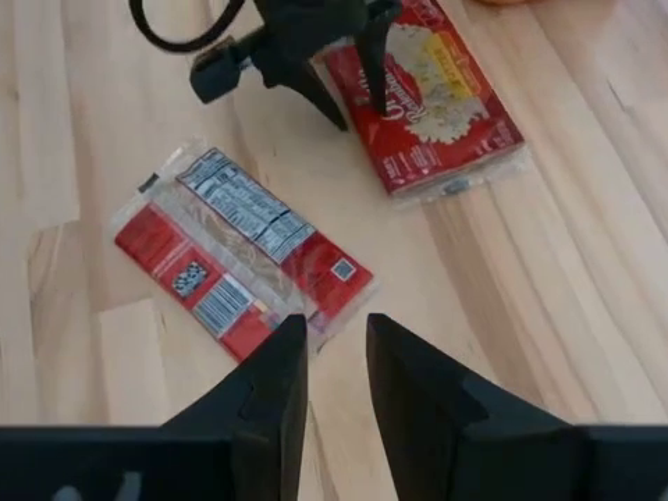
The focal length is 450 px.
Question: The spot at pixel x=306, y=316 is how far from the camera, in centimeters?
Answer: 29.5 centimeters

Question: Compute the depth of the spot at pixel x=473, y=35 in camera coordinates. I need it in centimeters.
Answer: 37.5 centimeters

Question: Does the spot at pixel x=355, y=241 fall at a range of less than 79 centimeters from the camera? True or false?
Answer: true

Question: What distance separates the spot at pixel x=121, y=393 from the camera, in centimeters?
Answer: 28.9 centimeters

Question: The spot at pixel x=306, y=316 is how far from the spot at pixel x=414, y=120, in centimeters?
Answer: 16.5 centimeters

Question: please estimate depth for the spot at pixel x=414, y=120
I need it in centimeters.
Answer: 33.9 centimeters

